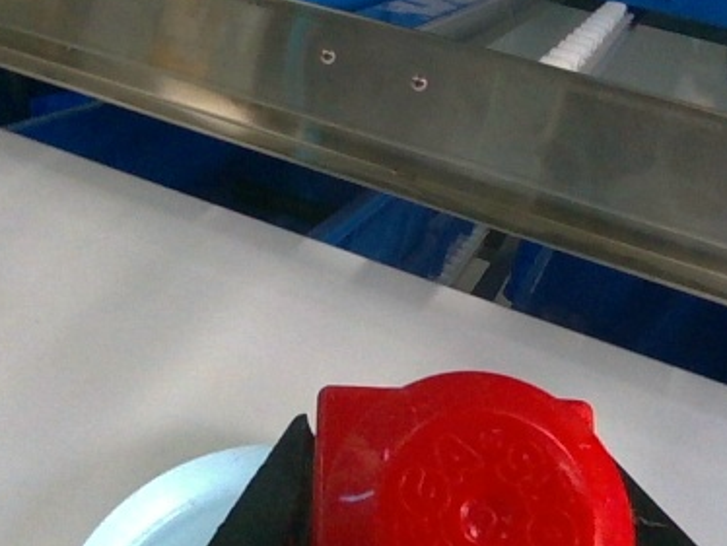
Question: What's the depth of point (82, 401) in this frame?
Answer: 42.9 cm

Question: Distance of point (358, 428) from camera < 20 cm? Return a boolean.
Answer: true

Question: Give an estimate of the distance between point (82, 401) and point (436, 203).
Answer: 23.2 cm

